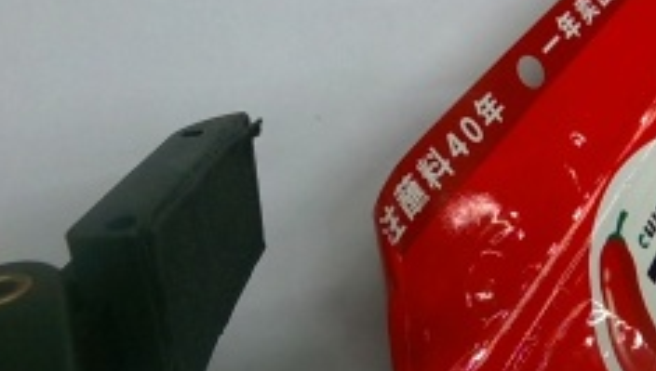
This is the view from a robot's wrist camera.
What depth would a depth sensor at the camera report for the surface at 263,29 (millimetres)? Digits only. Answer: 158
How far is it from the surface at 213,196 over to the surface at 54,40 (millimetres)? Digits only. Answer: 81
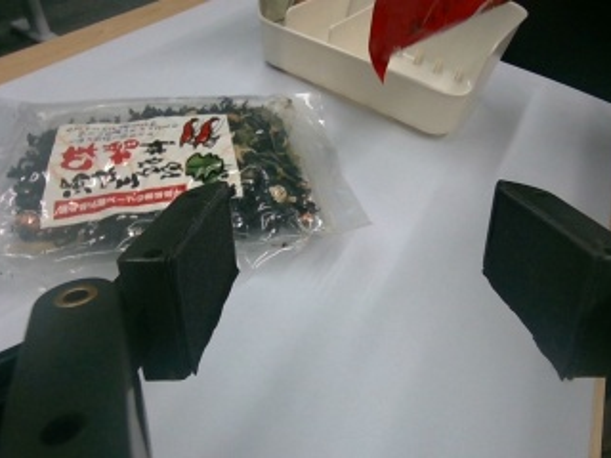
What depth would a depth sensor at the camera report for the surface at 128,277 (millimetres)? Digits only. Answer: 75
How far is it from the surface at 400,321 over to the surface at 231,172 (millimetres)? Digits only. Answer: 146
